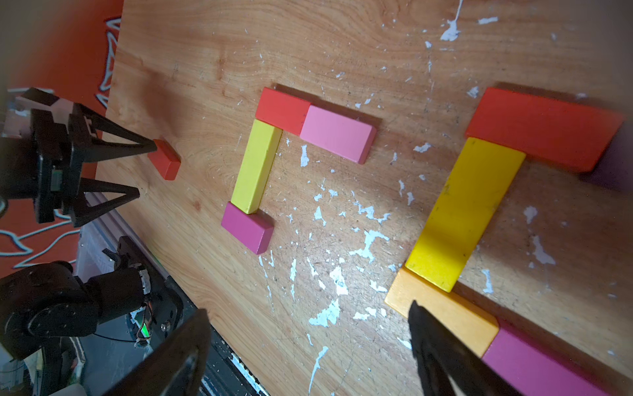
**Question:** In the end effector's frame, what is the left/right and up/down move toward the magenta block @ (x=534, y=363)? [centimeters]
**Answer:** Right by 12 centimeters, down by 5 centimeters

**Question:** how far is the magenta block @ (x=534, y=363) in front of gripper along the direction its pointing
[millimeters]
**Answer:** 9 millimeters

